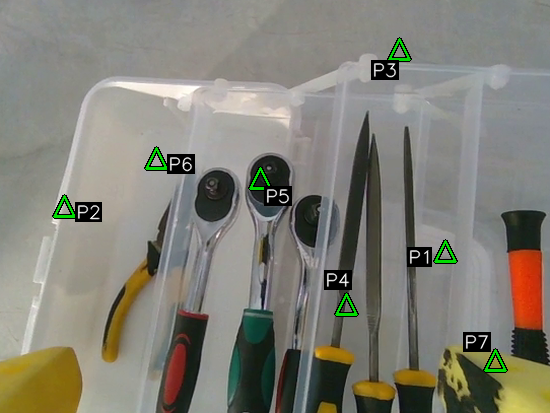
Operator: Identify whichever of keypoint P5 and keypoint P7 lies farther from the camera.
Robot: keypoint P5
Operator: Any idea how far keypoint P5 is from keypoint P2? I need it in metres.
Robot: 0.140 m
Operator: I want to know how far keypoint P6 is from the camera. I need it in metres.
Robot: 0.335 m
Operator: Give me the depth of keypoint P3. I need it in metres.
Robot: 0.328 m
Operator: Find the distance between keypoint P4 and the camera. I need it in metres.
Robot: 0.185 m
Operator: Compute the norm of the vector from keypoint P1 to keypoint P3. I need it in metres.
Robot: 0.164 m
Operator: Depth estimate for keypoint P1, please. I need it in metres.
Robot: 0.288 m
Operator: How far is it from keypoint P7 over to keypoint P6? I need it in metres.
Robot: 0.300 m
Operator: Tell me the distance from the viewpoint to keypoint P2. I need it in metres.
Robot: 0.261 m
